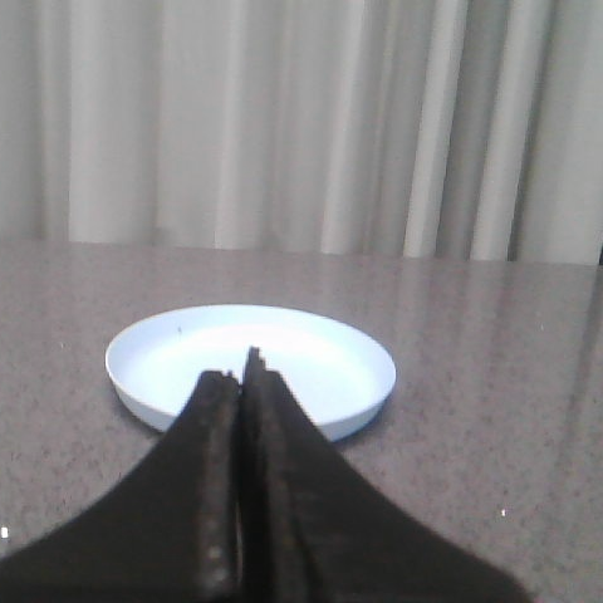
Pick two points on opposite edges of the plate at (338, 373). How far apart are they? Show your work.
True size ≈ 17.8 cm
Edge pixels: (105, 362), (395, 377)
Apparent size = √((395 - 105)² + (377 - 362)²) = 290 px
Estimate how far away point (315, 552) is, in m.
0.063
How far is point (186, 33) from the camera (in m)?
0.682
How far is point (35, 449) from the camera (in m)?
0.317
